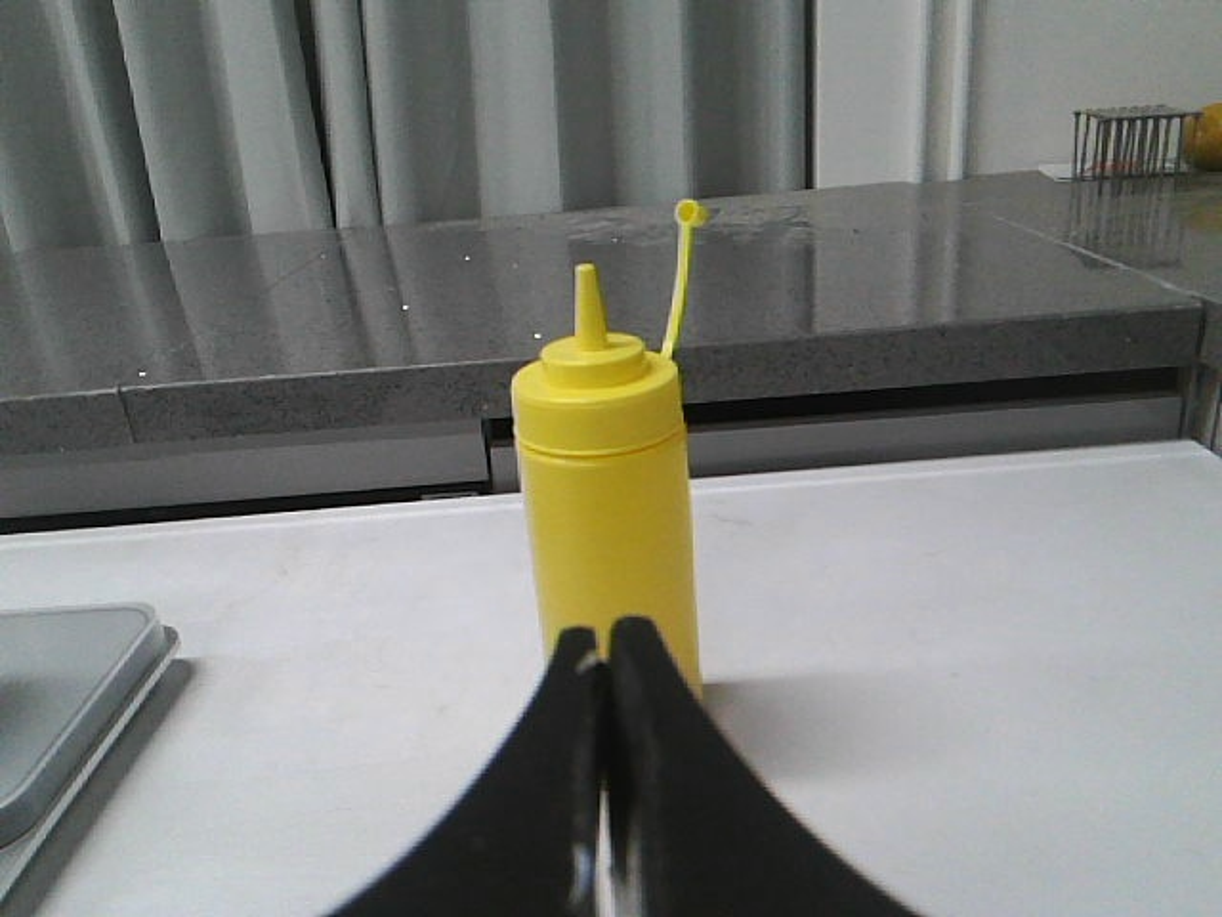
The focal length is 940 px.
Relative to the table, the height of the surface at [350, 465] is 0.026 m.
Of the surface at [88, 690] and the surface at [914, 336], the surface at [88, 690] is lower.
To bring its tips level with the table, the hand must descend 0.194 m.
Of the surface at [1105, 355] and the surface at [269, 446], the surface at [269, 446] is lower.
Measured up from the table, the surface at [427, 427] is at 0.048 m.
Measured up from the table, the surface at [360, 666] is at 0.000 m.
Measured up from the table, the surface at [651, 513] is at 0.119 m.
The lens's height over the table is 0.268 m.
